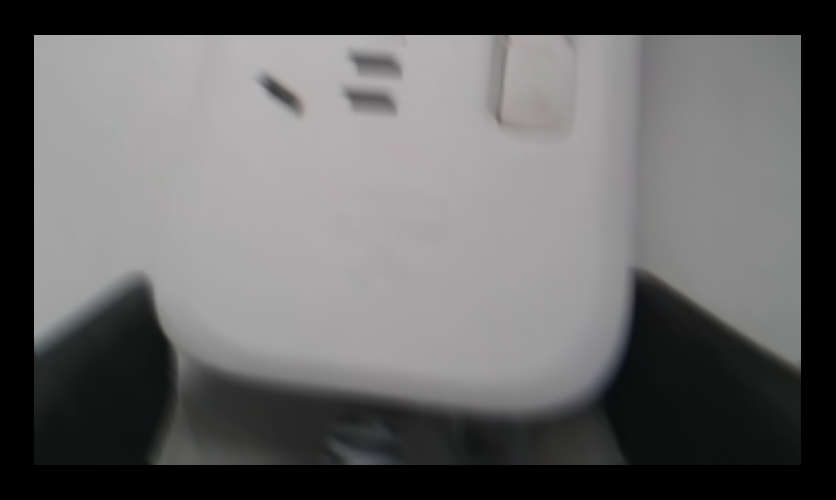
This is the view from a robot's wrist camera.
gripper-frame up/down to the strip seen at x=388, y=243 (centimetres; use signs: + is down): -2.8
